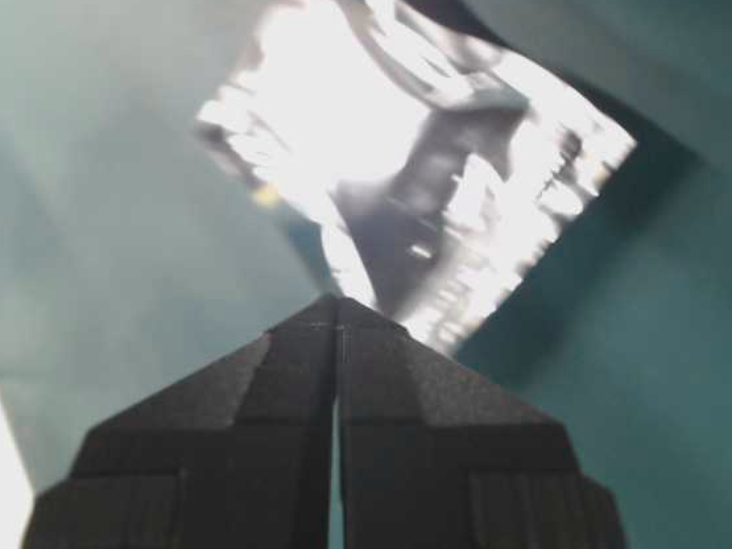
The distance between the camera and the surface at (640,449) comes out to 0.244 metres.
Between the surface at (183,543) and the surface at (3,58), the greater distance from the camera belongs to the surface at (3,58).
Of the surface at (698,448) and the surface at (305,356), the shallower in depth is the surface at (305,356).
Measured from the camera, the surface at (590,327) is 0.258 metres away.
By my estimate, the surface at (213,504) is 0.079 metres from the camera.
